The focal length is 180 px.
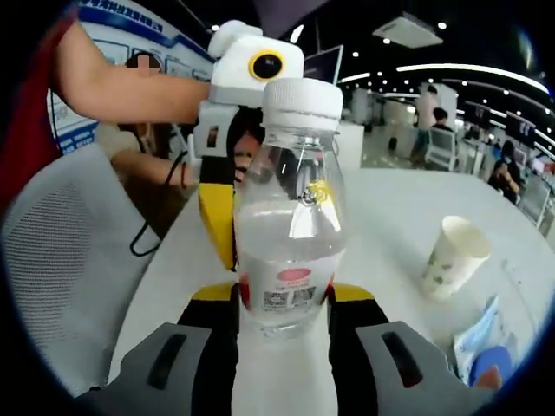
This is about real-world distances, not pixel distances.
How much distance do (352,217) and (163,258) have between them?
0.294 m

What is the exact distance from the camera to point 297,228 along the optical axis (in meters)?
0.068

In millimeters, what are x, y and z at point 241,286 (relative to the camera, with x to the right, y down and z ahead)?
(-21, 43, 89)

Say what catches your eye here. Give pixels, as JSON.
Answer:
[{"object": "paper cup", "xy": [456, 256]}, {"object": "packet", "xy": [486, 355]}, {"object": "white mesh chair", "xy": [61, 260]}]

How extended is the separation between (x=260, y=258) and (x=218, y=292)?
0.044m

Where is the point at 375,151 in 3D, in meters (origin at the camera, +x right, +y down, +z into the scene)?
(2.053, -1.169, 3.542)

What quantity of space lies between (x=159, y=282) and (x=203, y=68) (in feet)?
13.592

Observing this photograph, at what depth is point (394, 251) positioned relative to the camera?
0.693 ft

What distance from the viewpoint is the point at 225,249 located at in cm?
9.1

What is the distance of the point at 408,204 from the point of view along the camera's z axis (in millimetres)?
316

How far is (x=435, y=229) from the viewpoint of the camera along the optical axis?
23.9cm

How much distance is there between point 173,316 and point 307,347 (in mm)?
133

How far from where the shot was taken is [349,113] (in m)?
4.071

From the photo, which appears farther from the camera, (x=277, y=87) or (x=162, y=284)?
(x=162, y=284)

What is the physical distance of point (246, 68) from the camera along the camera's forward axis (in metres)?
0.105

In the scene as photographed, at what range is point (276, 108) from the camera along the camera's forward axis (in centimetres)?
6.2

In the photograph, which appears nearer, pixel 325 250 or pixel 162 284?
pixel 325 250

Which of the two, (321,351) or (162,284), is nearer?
(321,351)
